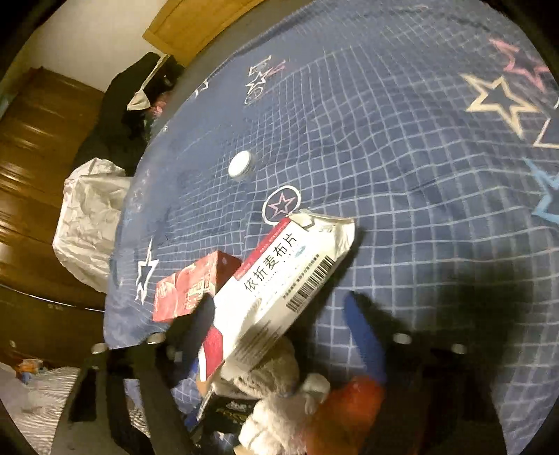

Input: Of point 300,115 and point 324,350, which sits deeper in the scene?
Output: Point 300,115
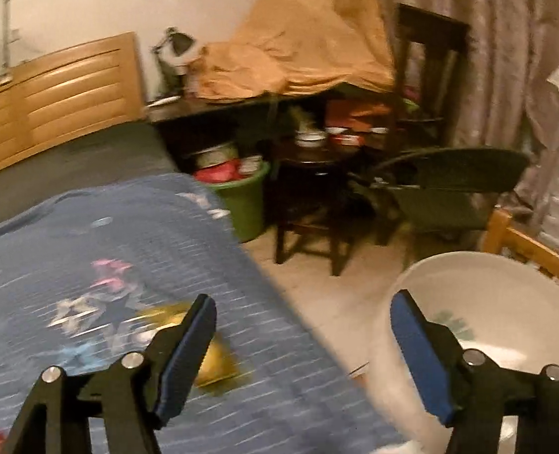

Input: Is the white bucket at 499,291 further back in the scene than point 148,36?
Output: No
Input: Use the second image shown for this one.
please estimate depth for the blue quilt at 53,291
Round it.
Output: 14 inches
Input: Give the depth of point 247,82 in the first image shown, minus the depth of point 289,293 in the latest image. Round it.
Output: -26 inches
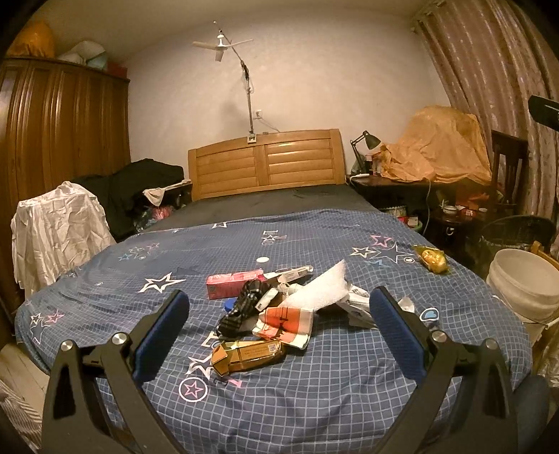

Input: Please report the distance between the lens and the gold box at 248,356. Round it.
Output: 10 inches
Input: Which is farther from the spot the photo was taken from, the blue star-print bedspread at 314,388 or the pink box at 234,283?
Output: The pink box
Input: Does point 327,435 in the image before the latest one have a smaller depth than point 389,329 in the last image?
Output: No
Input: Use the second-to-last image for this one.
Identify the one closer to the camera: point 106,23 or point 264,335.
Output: Point 264,335
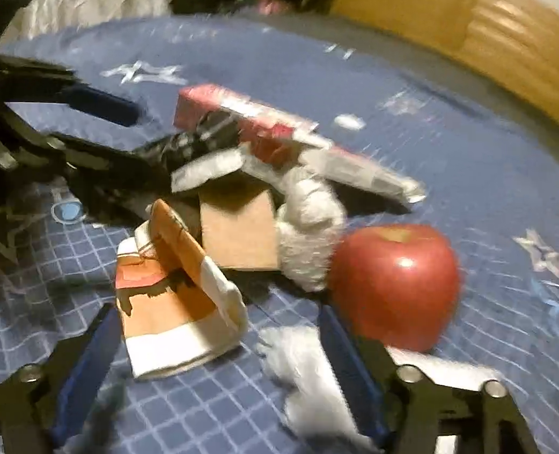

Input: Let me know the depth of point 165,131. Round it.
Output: 12 inches
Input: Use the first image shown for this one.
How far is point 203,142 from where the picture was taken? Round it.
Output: 17 inches
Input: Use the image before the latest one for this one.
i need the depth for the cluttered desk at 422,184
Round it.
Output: 47 inches
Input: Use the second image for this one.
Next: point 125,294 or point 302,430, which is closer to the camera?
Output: Point 302,430
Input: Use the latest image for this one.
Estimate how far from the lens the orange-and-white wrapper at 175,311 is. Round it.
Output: 6 inches
